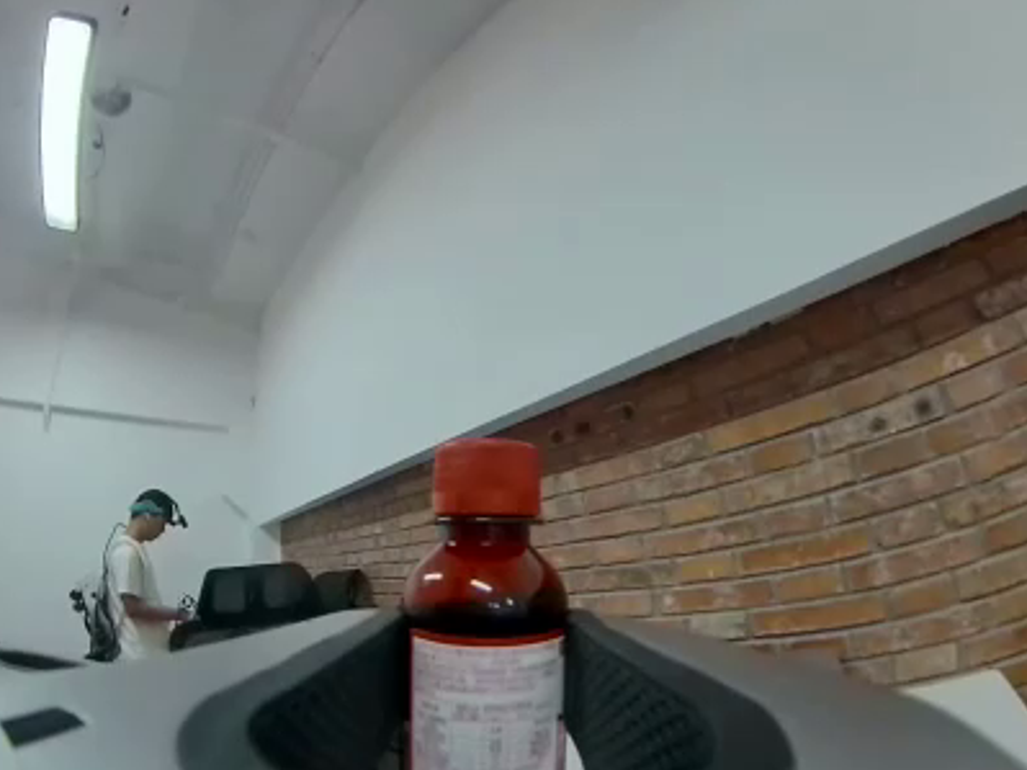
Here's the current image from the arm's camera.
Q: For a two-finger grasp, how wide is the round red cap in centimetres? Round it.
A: 2 cm
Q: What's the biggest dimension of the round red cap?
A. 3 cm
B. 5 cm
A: A. 3 cm
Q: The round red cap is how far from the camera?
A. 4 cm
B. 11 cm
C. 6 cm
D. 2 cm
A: B. 11 cm
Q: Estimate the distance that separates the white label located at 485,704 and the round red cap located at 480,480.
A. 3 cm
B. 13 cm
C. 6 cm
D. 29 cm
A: C. 6 cm
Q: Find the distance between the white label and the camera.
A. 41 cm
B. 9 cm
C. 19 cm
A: B. 9 cm
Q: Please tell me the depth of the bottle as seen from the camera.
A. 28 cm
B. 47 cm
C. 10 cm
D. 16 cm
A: C. 10 cm
